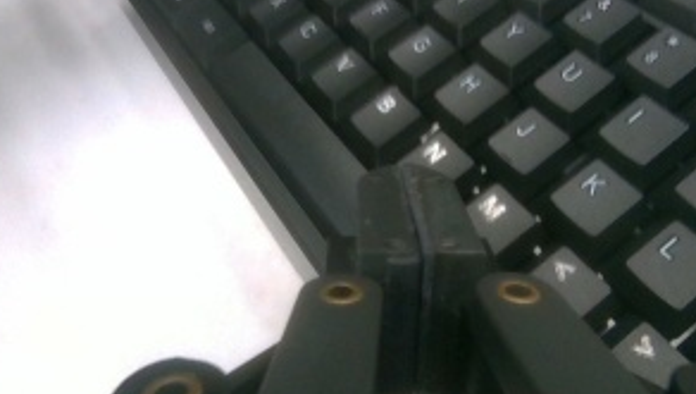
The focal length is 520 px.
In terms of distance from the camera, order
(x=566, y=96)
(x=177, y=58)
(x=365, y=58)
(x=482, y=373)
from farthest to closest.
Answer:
(x=177, y=58), (x=365, y=58), (x=566, y=96), (x=482, y=373)

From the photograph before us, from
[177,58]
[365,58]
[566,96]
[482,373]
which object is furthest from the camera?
[177,58]

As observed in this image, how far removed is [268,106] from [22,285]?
9.0cm

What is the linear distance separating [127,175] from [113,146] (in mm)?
14

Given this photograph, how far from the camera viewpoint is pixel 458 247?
74mm

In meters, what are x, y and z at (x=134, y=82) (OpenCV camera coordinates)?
(-0.076, -0.041, 0.183)

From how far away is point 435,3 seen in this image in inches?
5.50

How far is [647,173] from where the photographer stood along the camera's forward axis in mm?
106

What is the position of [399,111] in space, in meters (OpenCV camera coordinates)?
(0.013, -0.021, 0.127)

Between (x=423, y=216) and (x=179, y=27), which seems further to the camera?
(x=179, y=27)

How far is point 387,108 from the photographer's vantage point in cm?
12.8

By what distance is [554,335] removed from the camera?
0.197 ft

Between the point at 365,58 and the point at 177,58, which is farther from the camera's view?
the point at 177,58

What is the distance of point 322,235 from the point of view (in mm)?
119

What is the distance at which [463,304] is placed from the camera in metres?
0.073

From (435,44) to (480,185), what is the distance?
42mm

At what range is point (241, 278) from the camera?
0.454 ft

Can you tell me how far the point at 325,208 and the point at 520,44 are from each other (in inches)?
2.51

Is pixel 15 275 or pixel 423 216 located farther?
pixel 15 275

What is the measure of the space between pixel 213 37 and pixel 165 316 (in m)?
0.084

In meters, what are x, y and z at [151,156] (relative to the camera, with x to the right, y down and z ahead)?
(-0.063, -0.013, 0.165)

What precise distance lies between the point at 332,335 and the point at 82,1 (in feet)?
0.693

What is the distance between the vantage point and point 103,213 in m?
0.159
